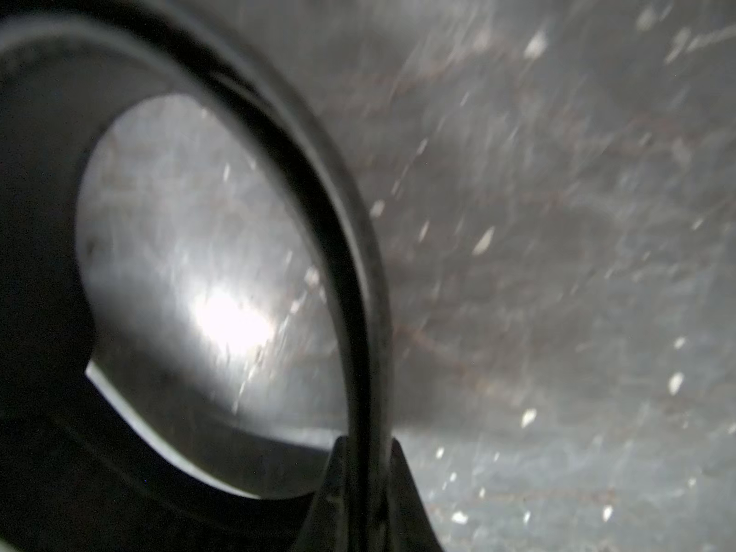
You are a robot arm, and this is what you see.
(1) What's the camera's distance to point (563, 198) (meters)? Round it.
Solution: Approx. 0.08 m.
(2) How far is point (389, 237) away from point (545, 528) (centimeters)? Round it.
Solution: Approx. 13 cm.
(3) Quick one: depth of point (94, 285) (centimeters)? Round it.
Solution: Approx. 9 cm.
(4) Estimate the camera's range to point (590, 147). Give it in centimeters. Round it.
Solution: Approx. 8 cm.
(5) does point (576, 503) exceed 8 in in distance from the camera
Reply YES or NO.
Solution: NO.
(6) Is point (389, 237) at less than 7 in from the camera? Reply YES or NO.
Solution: YES.
